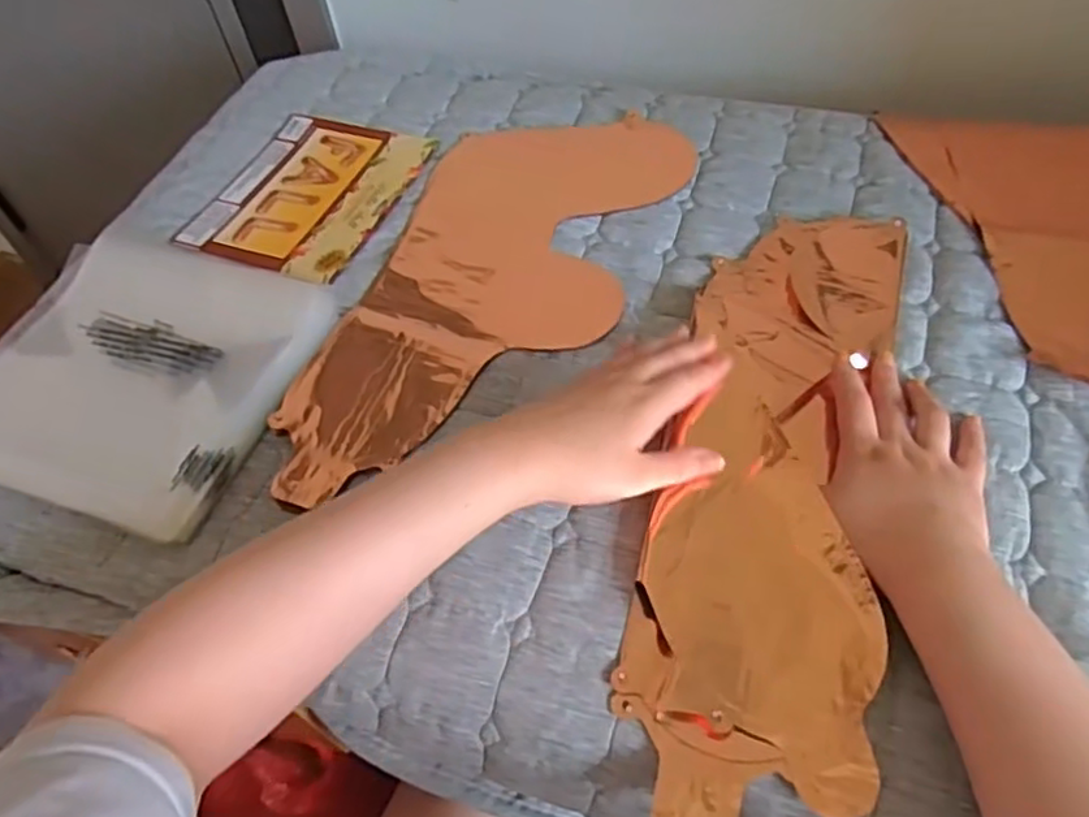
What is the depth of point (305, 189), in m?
0.69
